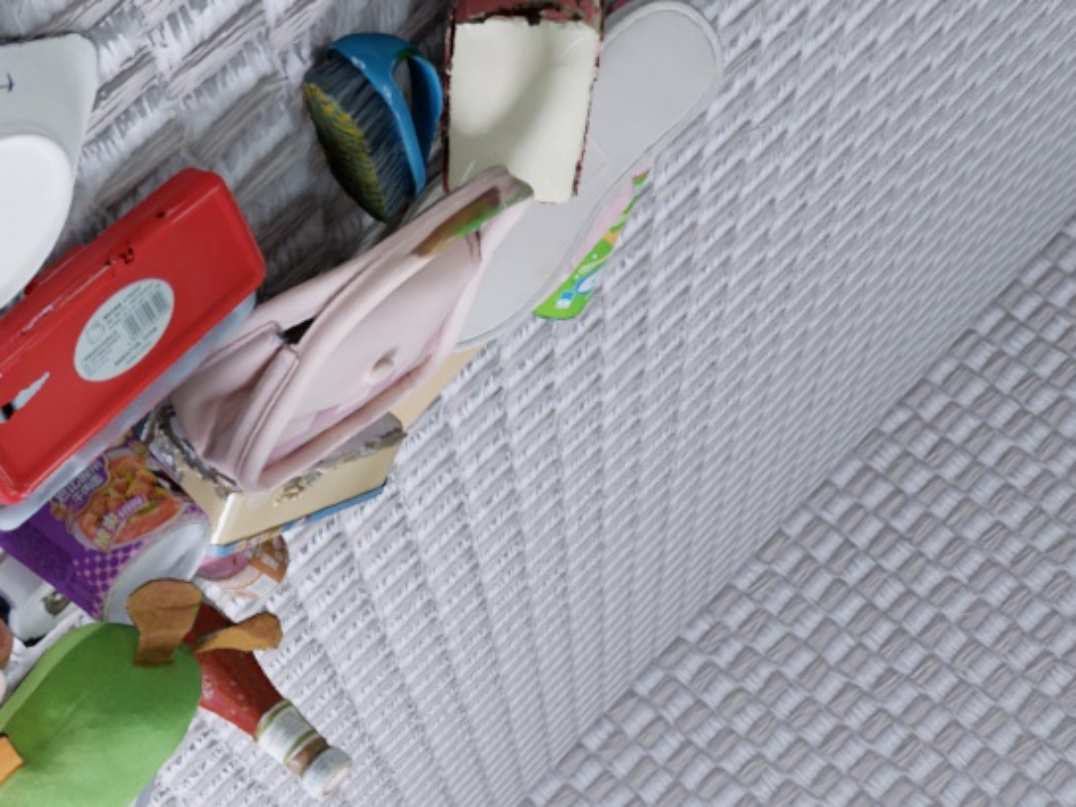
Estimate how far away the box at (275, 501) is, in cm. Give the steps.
Edge pixels: (144, 433), (405, 439)
Real size parallel to the image plane ≈ 16.5 cm
Size in the image = √((405 − 144)² + (439 − 433)²) = 261 px
Focal length ≈ 1810 px
Depth = focal length × real size / size in the image = 1810 × 16.5 / 261 = 114.4 cm
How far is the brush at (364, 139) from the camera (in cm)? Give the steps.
Edge pixels: (383, 32), (383, 223)
Real size parallel to the image plane ≈ 10.5 cm
Size in the image = 223 − 32 = 191 px
Depth = focal length × real size / size in the image = 1810 × 10.5 / 191 = 99.5 cm
